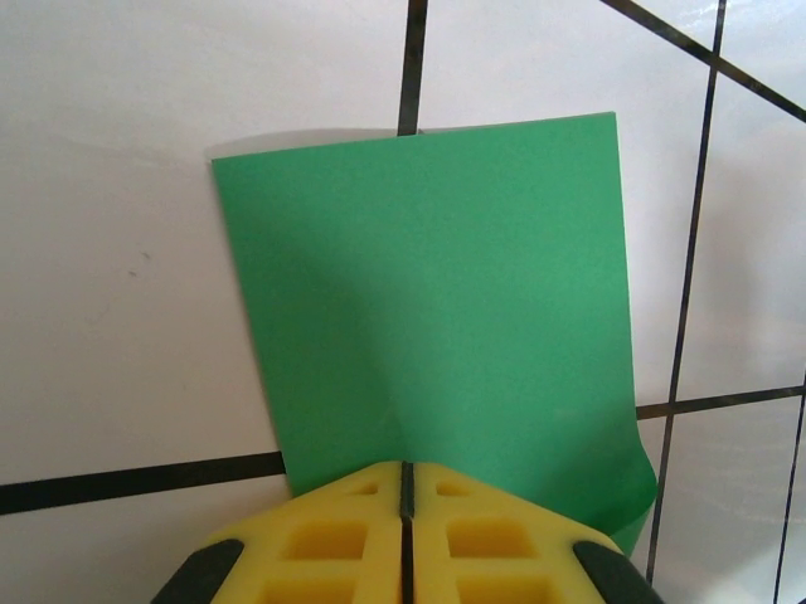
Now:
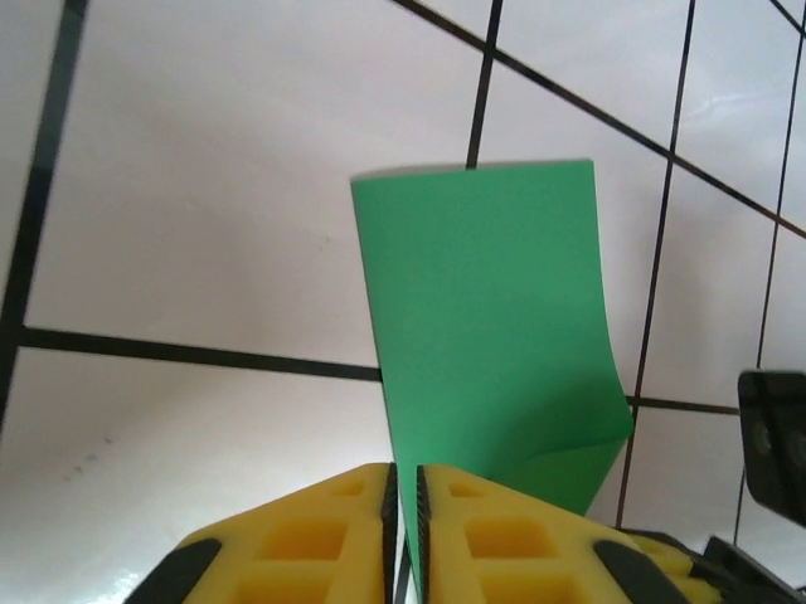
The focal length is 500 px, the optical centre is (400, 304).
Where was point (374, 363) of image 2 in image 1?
[269, 445]
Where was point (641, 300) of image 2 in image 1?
[677, 273]
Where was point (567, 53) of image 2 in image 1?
out of view
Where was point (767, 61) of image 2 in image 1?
out of view
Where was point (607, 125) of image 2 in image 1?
[625, 20]
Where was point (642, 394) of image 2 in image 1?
[679, 397]
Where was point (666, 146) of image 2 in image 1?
[708, 45]
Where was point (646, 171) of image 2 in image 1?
[681, 88]
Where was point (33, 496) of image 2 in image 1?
out of view
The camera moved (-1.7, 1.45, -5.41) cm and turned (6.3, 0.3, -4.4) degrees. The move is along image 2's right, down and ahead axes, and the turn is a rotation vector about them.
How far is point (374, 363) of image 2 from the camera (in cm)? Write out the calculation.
In image 1: (269, 445)
Lens distortion: small
Corrected for the turn = (269, 445) rotated by (-6.3, -0.3, 4.4) degrees = (248, 496)
Parallax in y = 496 - 363 = 133 px
Pixels from centre = 496 - 304 = 192 px
Depth = (focal length × move down - pixels from centre × move ahead) / parallax = (500 × 1.45 - 192 × (-5.41)) / 133 = (725 - (-1038.72)) / 133 = 1763.72 / 133 = 13.3 cm
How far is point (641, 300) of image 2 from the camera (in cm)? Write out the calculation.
In image 1: (677, 273)
Lens distortion: small
Corrected for the turn = (677, 273) rotated by (-6.3, -0.3, 4.4) degrees = (673, 349)
Parallax in y = 349 - 300 = 49 px
Pixels from centre = 349 - 304 = 45 px
Depth = (focal length × move down - pixels from centre × move ahead) / parallax = (500 × 1.45 - 45 × (-5.41)) / 49 = (725 - (-243.45)) / 49 = 968.45 / 49 = 19.8 cm
